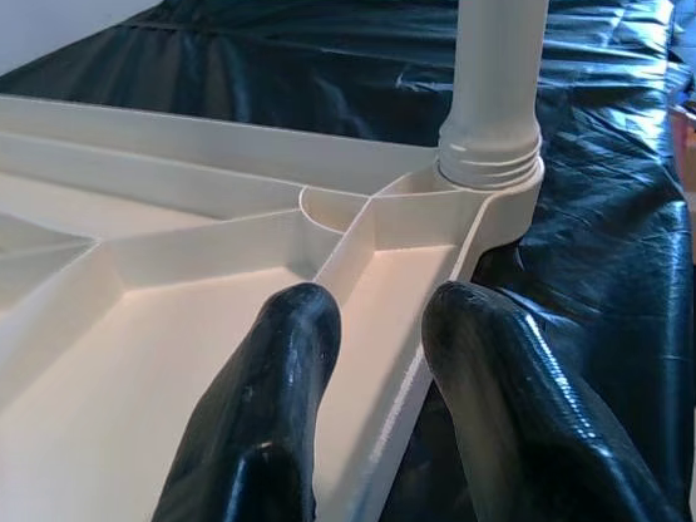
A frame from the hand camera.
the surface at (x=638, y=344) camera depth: 0.206 meters
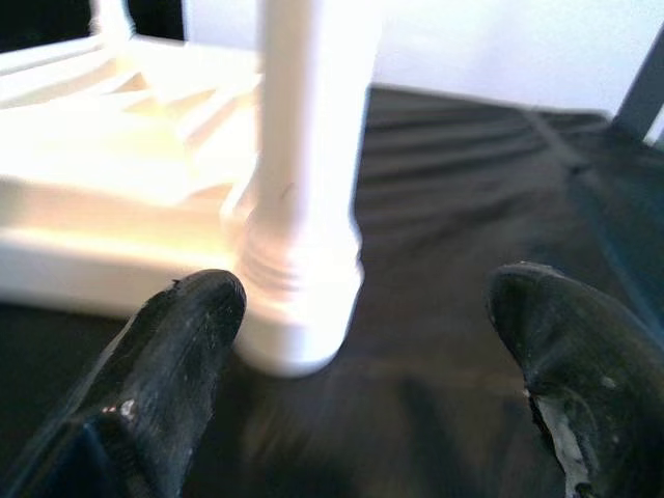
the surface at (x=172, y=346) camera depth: 0.067 meters
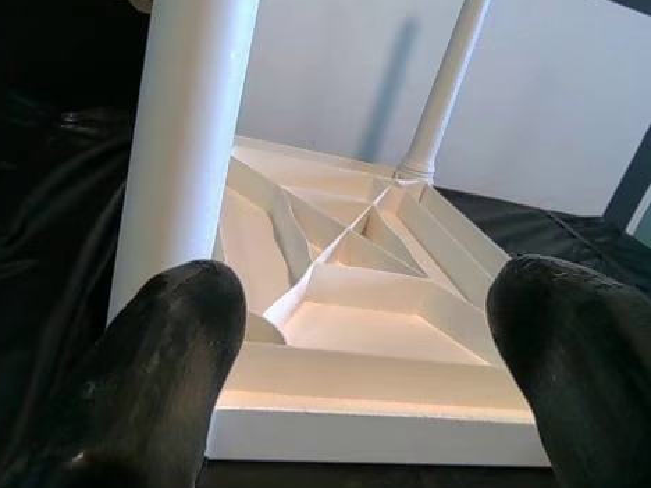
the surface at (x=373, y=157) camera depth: 0.938 meters
